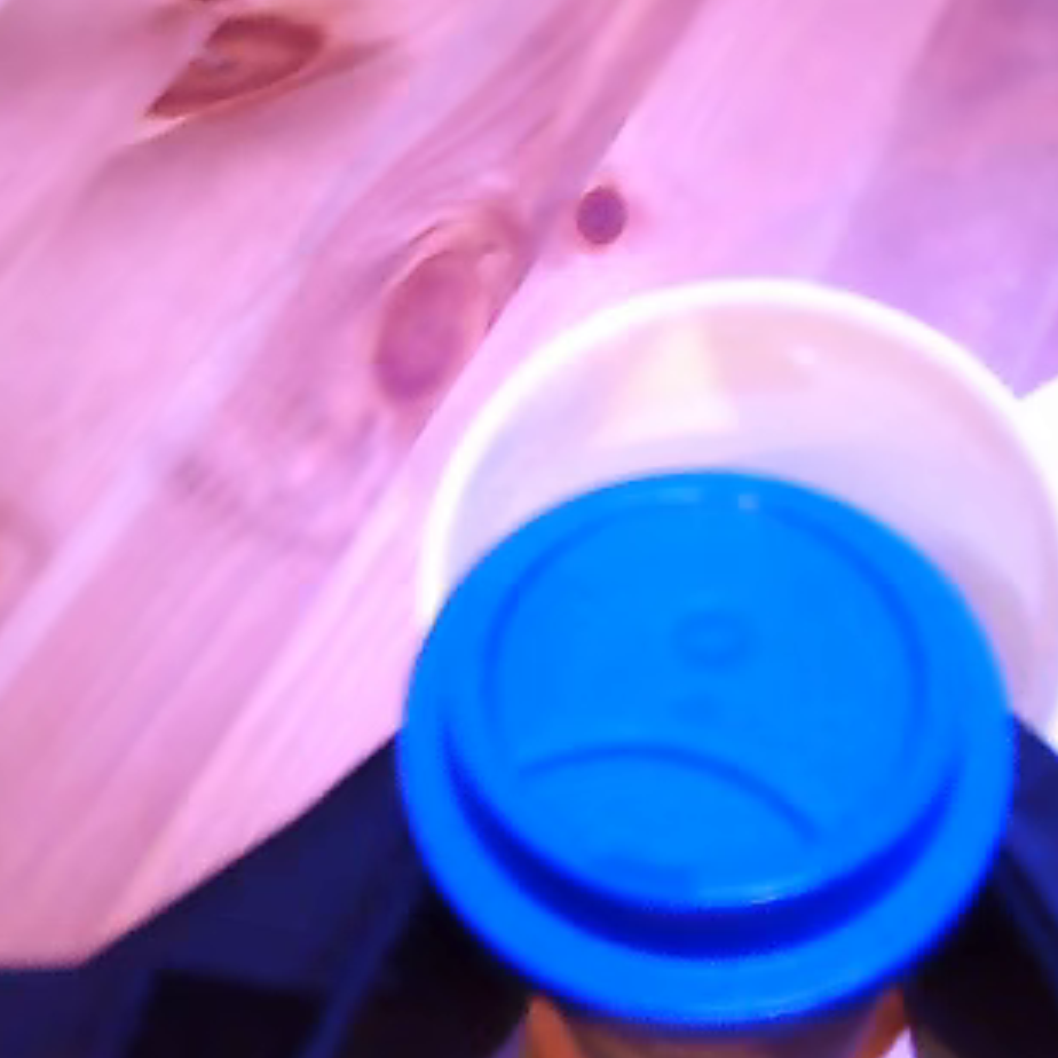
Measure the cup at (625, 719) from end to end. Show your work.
Physical span ≈ 3.3 cm
Edge pixels: (450, 594), (934, 939)
Span in pixels = √((934 − 450)² + (939 − 594)²) = 594 px
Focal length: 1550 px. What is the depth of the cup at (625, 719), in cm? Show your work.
Distance = focal length × physical span ÷ span in pixels = 1550 × 3.3 ÷ 594 = 8.6 cm
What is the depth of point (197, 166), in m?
0.322
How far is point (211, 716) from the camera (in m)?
0.267
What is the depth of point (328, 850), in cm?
8.9
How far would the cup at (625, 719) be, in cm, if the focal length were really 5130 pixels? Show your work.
Distance = focal length × physical span ÷ span in pixels = 5130 × 3.3 ÷ 594 = 28.5 cm
